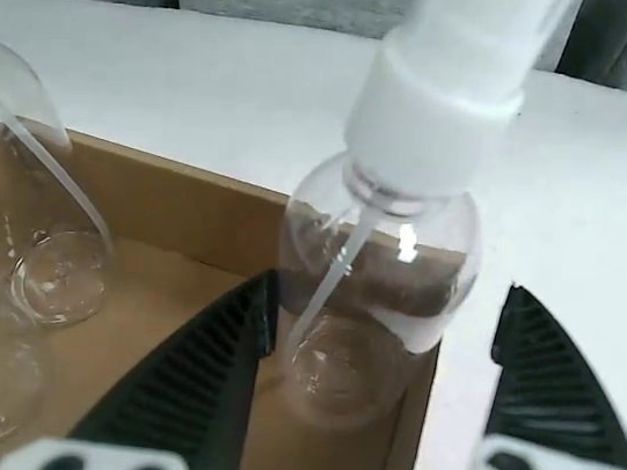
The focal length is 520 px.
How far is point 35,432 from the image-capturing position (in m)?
0.170

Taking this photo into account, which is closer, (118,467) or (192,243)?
(118,467)

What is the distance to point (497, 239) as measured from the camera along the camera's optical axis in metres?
0.226

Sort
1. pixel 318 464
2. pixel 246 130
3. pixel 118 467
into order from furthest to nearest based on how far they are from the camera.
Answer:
1. pixel 246 130
2. pixel 318 464
3. pixel 118 467

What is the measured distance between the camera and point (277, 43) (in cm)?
30.7

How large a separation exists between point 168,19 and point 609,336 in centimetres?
28.7

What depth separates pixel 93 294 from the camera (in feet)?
0.652

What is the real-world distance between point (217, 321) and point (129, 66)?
22.5cm

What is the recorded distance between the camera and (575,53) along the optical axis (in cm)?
31.0

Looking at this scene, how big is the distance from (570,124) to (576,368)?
0.215 metres

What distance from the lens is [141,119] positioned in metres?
0.263

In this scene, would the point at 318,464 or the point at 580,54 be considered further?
the point at 580,54

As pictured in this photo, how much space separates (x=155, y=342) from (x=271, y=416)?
0.164 feet

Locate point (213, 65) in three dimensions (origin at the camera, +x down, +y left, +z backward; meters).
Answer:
(-0.094, 0.055, -0.292)

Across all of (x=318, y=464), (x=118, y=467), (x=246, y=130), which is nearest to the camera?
(x=118, y=467)

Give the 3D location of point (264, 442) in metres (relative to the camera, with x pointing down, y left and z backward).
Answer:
(0.069, 0.016, -0.175)

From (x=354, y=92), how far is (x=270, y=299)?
18.6 centimetres

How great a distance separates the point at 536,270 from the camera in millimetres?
217

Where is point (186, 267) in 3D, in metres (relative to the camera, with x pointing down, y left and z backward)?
(0.013, 0.051, -0.208)

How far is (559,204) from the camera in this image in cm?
24.0

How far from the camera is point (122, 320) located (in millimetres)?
195

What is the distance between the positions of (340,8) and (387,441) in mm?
232
